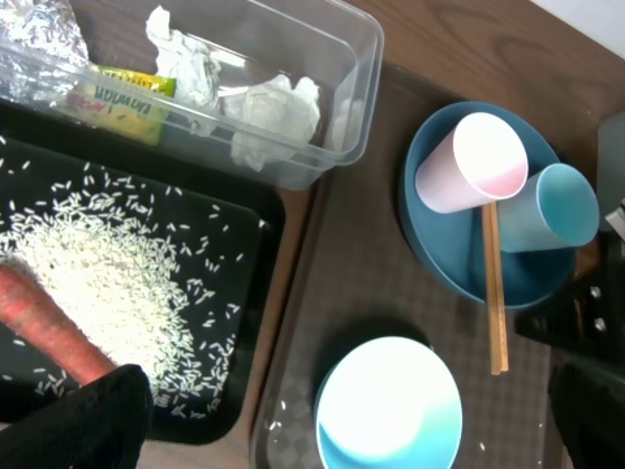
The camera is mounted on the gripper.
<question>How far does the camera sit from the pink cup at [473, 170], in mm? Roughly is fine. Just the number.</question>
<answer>356</answer>
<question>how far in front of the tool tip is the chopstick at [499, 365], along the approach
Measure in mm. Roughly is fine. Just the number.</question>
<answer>180</answer>
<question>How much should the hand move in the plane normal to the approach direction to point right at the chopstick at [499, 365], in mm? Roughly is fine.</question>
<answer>right 118, down 164</answer>
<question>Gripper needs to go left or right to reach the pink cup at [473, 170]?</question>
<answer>right</answer>
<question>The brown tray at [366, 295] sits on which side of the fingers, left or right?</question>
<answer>right</answer>
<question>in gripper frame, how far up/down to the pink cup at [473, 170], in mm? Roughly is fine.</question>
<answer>down 35</answer>
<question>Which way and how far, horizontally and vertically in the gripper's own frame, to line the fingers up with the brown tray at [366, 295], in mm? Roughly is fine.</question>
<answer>right 17, down 142</answer>
